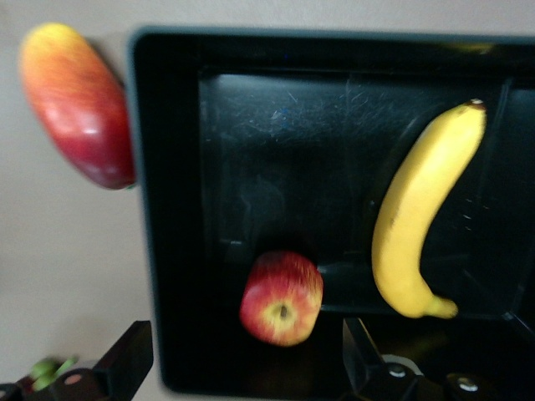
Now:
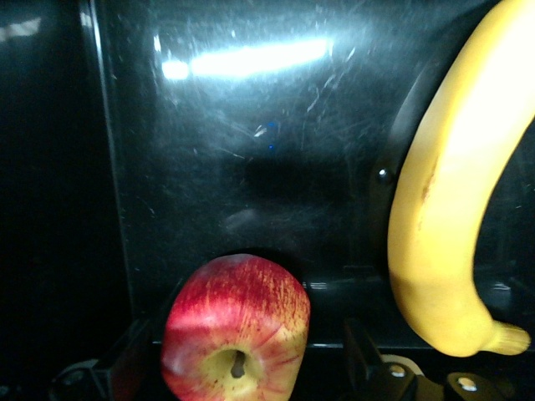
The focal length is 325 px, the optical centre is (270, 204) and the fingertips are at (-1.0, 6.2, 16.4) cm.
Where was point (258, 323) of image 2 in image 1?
[296, 291]
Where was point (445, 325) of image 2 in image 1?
[402, 296]
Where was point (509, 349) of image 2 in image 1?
[444, 314]
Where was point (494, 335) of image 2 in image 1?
[434, 305]
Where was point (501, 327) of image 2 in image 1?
[438, 299]
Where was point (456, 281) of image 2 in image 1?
[408, 271]
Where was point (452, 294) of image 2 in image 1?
[406, 278]
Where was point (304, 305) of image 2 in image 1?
[320, 282]
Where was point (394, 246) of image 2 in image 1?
[374, 249]
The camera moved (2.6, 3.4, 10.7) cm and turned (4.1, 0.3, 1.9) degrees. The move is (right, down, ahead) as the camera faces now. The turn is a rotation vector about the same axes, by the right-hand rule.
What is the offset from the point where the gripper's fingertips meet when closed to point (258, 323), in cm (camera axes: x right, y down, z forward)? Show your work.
In image 1: (296, 291)
Lens distortion: small
Without the rotation = (296, 291) rotated by (-4.1, -0.3, -1.9) degrees = (298, 315)
Shift in x = 298 - 258 = 40 px
Pixels from centre = 298 - 270 = 28 px
Depth = (focal length × move right - pixels from centre × move ahead) / shift = (325 × 2.6 - 28 × 10.7) / 40 = (845 - 299.6) / 40 = 545.4 / 40 = 13.6 cm
Right of the camera = (x - centre x) × depth / focal length = (258 - 270) × 13.6 / 325 = -0.5 cm
Down from the camera = (y - centre y) × depth / focal length = (323 - 204) × 13.6 / 325 = 5.0 cm
From the fingertips = (right, down, depth) - fingertips = (-0.5, 5.0, 13.6) - (-1.0, 6.2, 16.4) = (0.5, -1.2, -2.8) cm
Between the fingers? maybe
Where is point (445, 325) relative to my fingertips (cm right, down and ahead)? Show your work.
In image 1: (402, 296)
Lens distortion: small
Without the rotation = (402, 296) rotated by (-4.1, -0.3, -1.9) degrees = (406, 317)
Shift in x = 406 - 445 = -39 px
Pixels from centre = 406 - 270 = 136 px
Depth = (focal length × move right - pixels from centre × move ahead) / shift = (325 × 2.6 - 136 × 10.7) / (-39) = (845 - 1455.2) / (-39) = -610.2 / (-39) = 15.6 cm
Right of the camera = (x - centre x) × depth / focal length = (445 - 270) × 15.6 / 325 = 8.4 cm
Down from the camera = (y - centre y) × depth / focal length = (325 - 204) × 15.6 / 325 = 5.8 cm
From the fingertips = (right, down, depth) - fingertips = (8.4, 5.8, 15.6) - (-1.0, 6.2, 16.4) = (9.4, -0.4, -0.8) cm
Between the fingers? no
